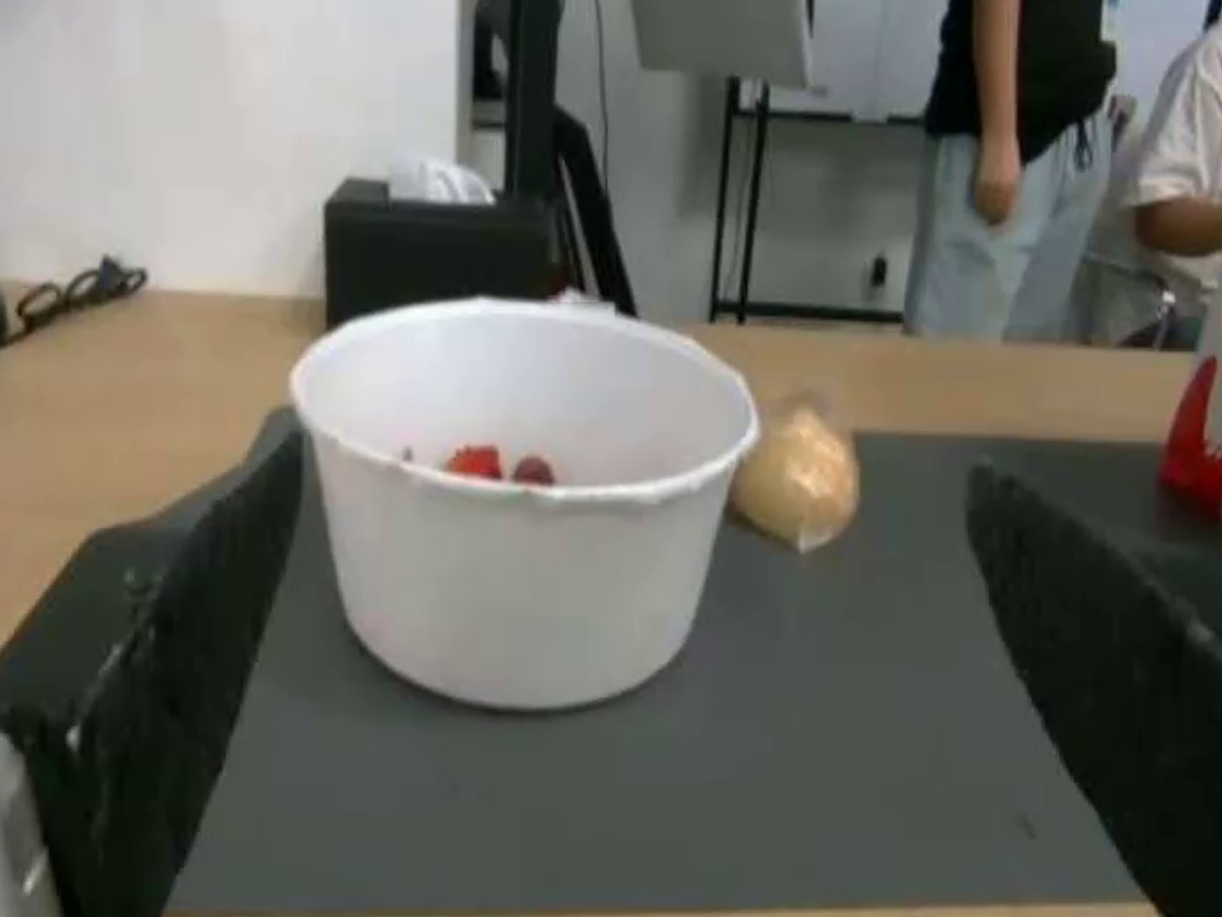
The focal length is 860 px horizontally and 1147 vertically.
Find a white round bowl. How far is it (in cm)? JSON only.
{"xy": [532, 598], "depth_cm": 36.6}
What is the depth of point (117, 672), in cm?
8.2
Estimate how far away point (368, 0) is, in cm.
82.4
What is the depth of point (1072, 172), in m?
1.810
